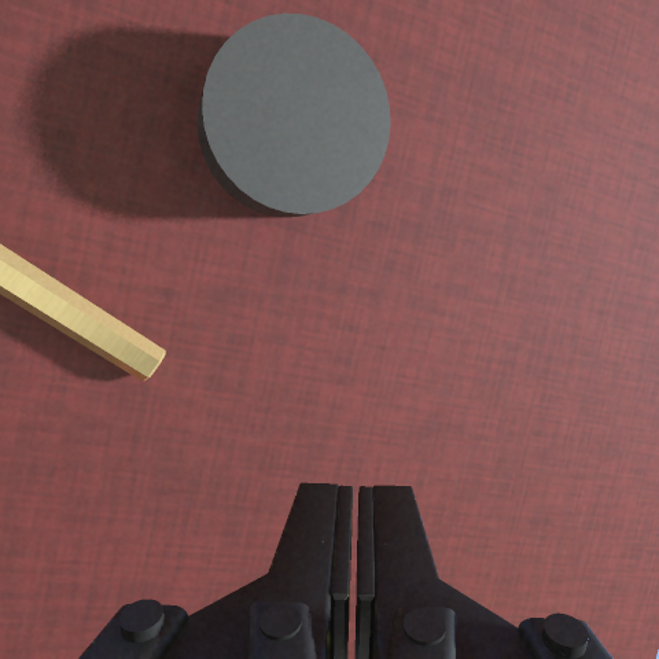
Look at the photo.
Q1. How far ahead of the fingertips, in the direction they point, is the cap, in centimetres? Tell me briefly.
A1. Looks like 5.7 cm.

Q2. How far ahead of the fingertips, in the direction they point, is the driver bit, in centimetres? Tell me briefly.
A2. Looks like 4.2 cm.

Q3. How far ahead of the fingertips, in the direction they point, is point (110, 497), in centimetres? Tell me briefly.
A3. Looks like 4.3 cm.

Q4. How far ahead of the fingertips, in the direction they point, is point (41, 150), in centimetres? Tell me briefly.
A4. Looks like 5.5 cm.

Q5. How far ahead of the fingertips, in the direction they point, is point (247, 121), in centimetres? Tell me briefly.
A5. Looks like 5.3 cm.

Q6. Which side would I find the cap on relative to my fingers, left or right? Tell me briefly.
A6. Left, I think.

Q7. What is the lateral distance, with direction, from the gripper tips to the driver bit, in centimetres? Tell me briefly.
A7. 6.4 cm left.

